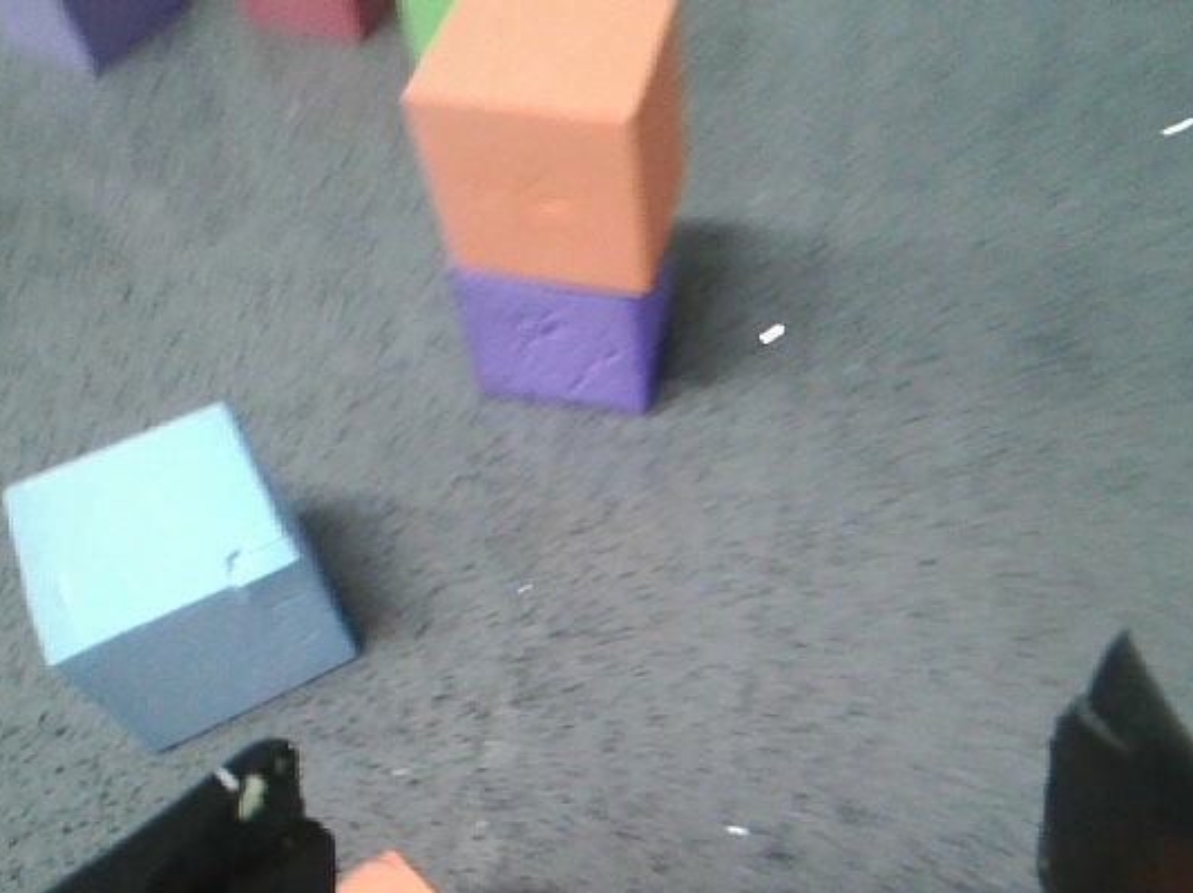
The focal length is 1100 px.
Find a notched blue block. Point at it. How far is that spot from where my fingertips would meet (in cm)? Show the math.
Where the fingertips would meet: at (684, 811), depth ≈ 11.7 cm
Notched blue block: at (159, 568), depth ≈ 28.0 cm
Ahead = object depth − fingertip depth = 28.0 − 11.7 = 16.3 cm
Right of the fingertips ≈ -12.9 cm
Down from the fingertips ≈ -1.7 cm
Total distance = √(ahead² + right² + down²) = √(16.3² + (-12.9)² + (-1.7)²) = 20.9 cm
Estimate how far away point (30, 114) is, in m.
0.481
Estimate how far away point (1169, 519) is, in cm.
34.6
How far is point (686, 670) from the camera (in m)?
0.322
